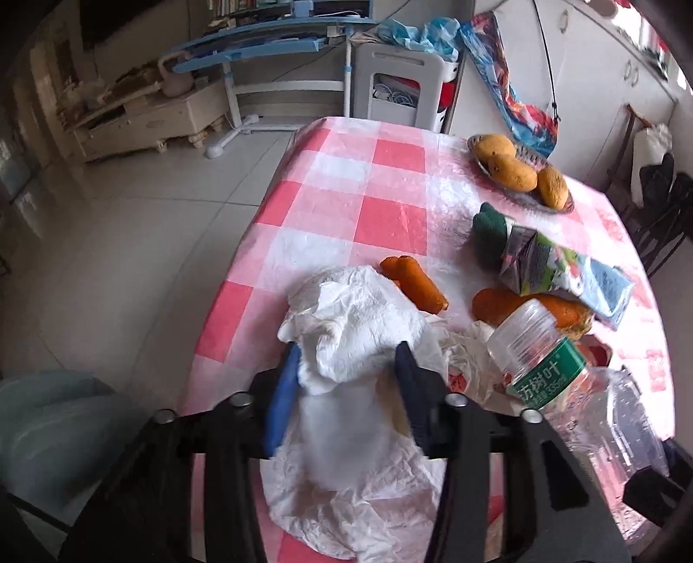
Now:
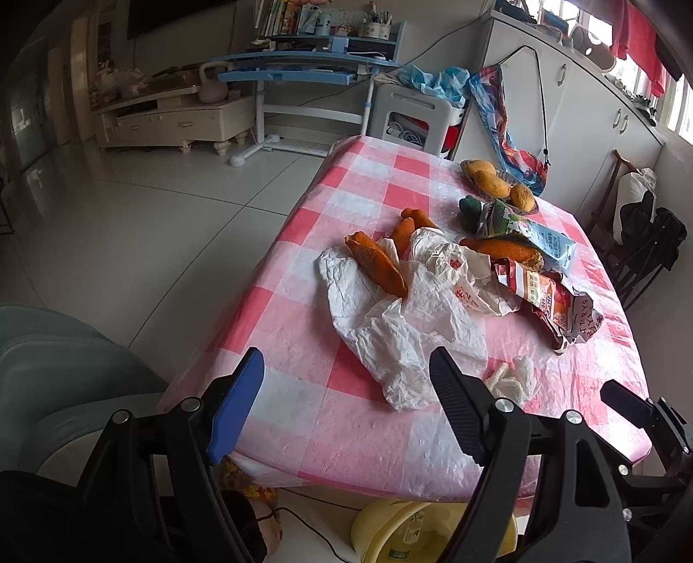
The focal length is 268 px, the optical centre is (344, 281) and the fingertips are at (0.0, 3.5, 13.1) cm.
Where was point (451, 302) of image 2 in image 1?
[434, 477]
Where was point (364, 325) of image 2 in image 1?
[310, 519]
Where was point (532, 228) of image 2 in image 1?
[584, 273]
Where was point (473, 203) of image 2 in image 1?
[494, 222]
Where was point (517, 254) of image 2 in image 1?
[560, 318]
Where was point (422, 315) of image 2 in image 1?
[387, 493]
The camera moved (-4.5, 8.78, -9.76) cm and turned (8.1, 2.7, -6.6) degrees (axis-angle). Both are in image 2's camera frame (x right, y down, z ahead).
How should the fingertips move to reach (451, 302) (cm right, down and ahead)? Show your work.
Same point in image 1: (434, 477)
Lens distortion: too large to triangulate
Depth by eye ~ 16.8 cm
Right of the camera ~ 7.1 cm
Down from the camera ~ 1.4 cm
Offset = (right, down, depth) - fingertips = (7.1, 1.4, 16.8) - (0.0, 3.5, 13.1) = (7.1, -2.1, 3.7) cm
Would the fingertips close on that exact spot? no
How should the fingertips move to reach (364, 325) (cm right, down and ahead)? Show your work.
Same point in image 1: (310, 519)
Lens distortion: too large to triangulate
Depth by eye ~ 16.7 cm
Right of the camera = (x - centre x) * depth / focal length = (364 - 344) * 16.7 / 268 = 1.2 cm
Down from the camera = (y - centre y) * depth / focal length = (325 - 281) * 16.7 / 268 = 2.7 cm
Offset = (right, down, depth) - fingertips = (1.2, 2.7, 16.7) - (0.0, 3.5, 13.1) = (1.2, -0.8, 3.6) cm
Would the fingertips close on that exact spot? no
